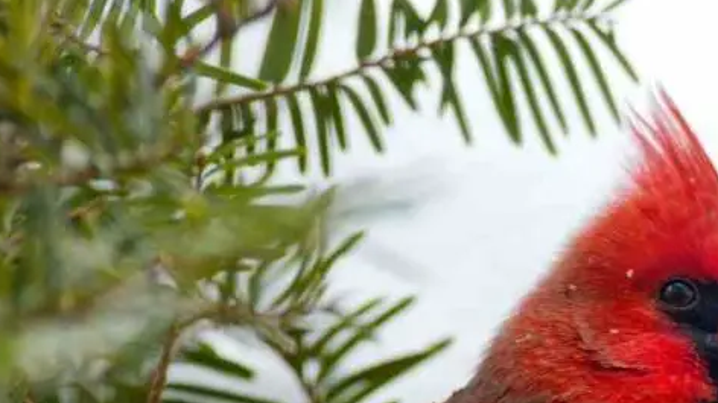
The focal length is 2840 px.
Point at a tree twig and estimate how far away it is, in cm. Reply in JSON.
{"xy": [400, 57], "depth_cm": 47.5}
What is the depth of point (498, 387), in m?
0.601
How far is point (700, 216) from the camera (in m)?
0.585
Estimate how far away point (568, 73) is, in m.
0.483
